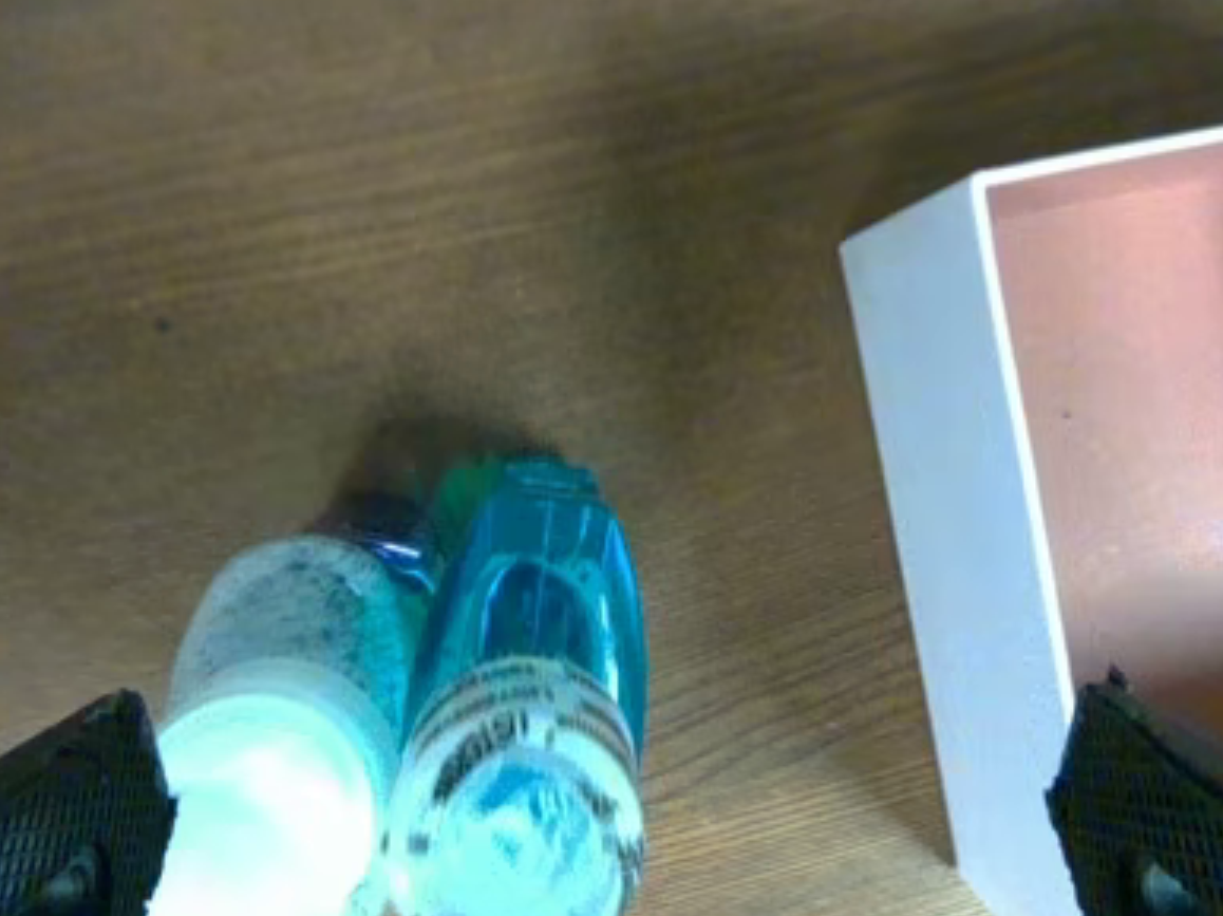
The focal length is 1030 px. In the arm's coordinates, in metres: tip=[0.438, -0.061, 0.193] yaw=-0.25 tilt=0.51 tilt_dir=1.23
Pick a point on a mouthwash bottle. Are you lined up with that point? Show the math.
Mouthwash bottle: at (514, 841)
Spot straight below the gripper: (593, 630)
Gap right in the picture ~ -0.010 m
Gap up in the picture ~ -0.019 m
Picture right, in the arm's axes = (cos(yaw), sin(yaw)) = (cos(-0.25), sin(-0.25)) = (0.969, -0.247)
Picture up, in the arm's axes = (-sin(yaw), cos(yaw)) = (0.247, 0.969)
Move = gap right * picture right + gap up * picture up = -0.010 * (0.969, -0.247) + (-0.019) * (0.247, 0.969) = (-0.014, -0.016) m
New position = tip + move = (0.438, -0.061) + (-0.014, -0.016) = (0.424, -0.077) m
Length of the move = sqrt((-0.014)**2 + (-0.016)**2) = 0.021 m
Lined up (within 0.02 m)? 0.021 >= 0.02, so no
